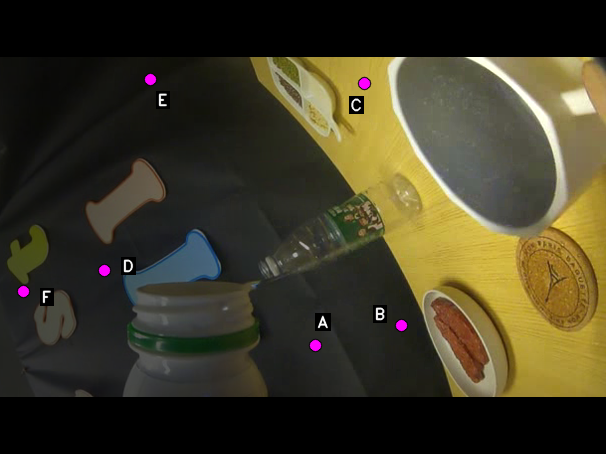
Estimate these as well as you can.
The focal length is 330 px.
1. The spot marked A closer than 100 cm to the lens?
yes
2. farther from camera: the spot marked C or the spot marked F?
It would be the spot marked F.
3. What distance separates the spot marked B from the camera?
Its depth is about 64.2 cm.
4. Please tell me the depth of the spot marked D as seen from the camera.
Around 79.3 cm.
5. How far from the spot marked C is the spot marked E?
That's roughly 81.1 cm.
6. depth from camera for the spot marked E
Estimated at 83.4 cm.
